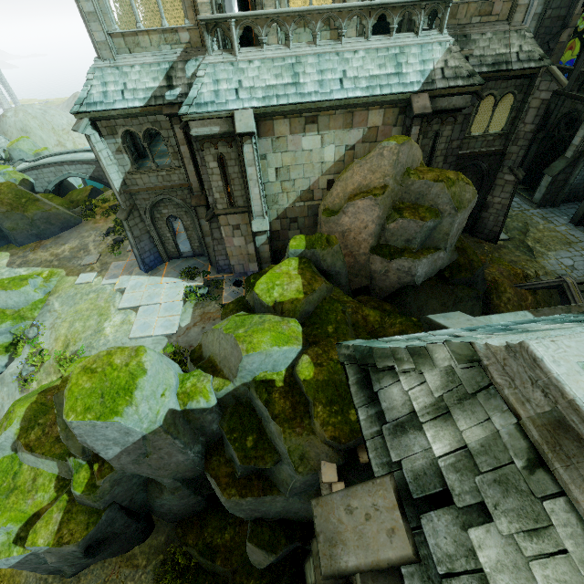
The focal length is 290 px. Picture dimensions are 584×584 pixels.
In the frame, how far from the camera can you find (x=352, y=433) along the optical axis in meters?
7.34

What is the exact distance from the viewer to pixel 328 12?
10430mm

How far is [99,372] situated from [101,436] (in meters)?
1.49

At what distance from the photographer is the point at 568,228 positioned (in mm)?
20031

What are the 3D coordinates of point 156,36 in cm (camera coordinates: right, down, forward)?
(-561, -1056, 1209)

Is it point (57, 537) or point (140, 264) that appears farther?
point (140, 264)

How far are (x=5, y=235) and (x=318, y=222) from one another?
80.0 feet

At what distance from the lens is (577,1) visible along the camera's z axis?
60.9 ft

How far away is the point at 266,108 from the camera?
11.2 m

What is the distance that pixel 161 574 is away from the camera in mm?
10703

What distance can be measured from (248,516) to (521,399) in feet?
28.5

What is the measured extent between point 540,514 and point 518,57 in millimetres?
18432

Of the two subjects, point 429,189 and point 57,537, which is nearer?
point 57,537

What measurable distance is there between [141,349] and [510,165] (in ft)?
64.9

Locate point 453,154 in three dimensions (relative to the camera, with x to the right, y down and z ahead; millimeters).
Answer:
(7783, -6599, 14031)

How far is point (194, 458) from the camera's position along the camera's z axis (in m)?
8.41

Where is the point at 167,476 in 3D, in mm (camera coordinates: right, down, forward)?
(-3666, 5438, 8594)

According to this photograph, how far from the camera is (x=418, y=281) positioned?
12.1 m

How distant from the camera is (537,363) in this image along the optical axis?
101 inches

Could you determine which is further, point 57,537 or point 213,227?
point 213,227

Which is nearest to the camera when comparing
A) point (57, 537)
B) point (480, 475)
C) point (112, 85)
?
point (480, 475)

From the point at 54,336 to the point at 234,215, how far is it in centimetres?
1155

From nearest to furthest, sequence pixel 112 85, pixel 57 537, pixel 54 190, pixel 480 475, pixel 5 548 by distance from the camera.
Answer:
pixel 480 475 < pixel 57 537 < pixel 5 548 < pixel 112 85 < pixel 54 190
